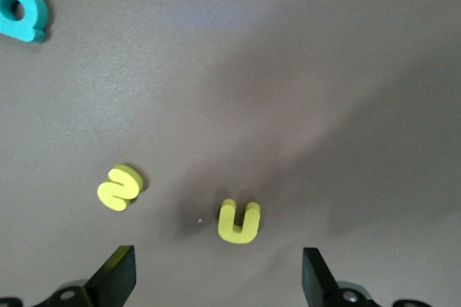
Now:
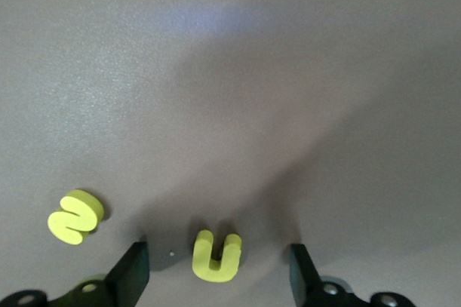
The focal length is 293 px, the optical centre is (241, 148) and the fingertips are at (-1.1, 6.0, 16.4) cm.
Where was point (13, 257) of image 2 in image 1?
[67, 223]
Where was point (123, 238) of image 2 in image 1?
[158, 206]
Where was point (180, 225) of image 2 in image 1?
[208, 195]
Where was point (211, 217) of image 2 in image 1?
[234, 187]
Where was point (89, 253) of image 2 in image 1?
[129, 220]
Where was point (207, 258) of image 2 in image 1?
[231, 223]
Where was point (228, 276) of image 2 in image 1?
[249, 238]
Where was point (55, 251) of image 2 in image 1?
[101, 218]
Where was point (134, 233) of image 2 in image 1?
[168, 202]
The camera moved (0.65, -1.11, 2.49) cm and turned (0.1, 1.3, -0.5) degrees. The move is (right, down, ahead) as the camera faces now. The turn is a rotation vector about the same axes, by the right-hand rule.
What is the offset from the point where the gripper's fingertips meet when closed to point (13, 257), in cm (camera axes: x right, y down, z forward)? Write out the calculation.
In image 1: (67, 223)
Lens distortion: small
Corrected for the turn = (67, 223) rotated by (-0.1, -1.3, 0.5) degrees = (57, 223)
Shift in x = 57 - 13 = 44 px
Pixels from centre = 57 - 241 = -184 px
Depth = (focal length * move right - pixels from centre * move ahead) / shift = (293 * 0.65 - (-184) * 2.49) / 44 = (190.45 - (-458.16)) / 44 = 648.61 / 44 = 14.7 cm
Right of the camera = (x - centre x) * depth / focal length = (13 - 241) * 14.7 / 293 = -11.4 cm
Down from the camera = (y - centre y) * depth / focal length = (257 - 148) * 14.7 / 293 = 5.5 cm
From the fingertips = (right, down, depth) - fingertips = (-11.4, 5.5, 14.7) - (-1.1, 6.0, 16.4) = (-10.3, -0.5, -1.7) cm
Between the fingers? no
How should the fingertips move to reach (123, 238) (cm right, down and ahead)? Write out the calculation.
In image 1: (158, 206)
Lens distortion: small
Corrected for the turn = (158, 206) rotated by (-0.1, -1.3, 0.5) degrees = (150, 206)
Shift in y = 206 - 238 = -32 px
Pixels from centre = 206 - 148 = 58 px
Depth = (focal length * move down - pixels from centre * move ahead) / shift = (293 * (-1.11) - 58 * 2.49) / (-32) = (-325.23 - 144.42) / (-32) = -469.65 / (-32) = 14.7 cm
Right of the camera = (x - centre x) * depth / focal length = (123 - 241) * 14.7 / 293 = -5.9 cm
Down from the camera = (y - centre y) * depth / focal length = (238 - 148) * 14.7 / 293 = 4.5 cm
From the fingertips = (right, down, depth) - fingertips = (-5.9, 4.5, 14.7) - (-1.1, 6.0, 16.4) = (-4.8, -1.5, -1.7) cm
Between the fingers? maybe
